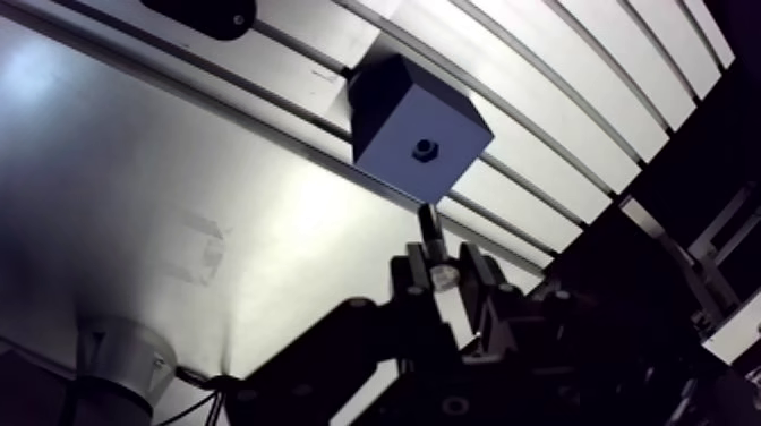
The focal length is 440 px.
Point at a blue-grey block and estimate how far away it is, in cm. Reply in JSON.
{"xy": [410, 110], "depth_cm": 28.4}
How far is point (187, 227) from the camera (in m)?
0.407
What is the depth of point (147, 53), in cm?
31.0
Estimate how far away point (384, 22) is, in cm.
31.8
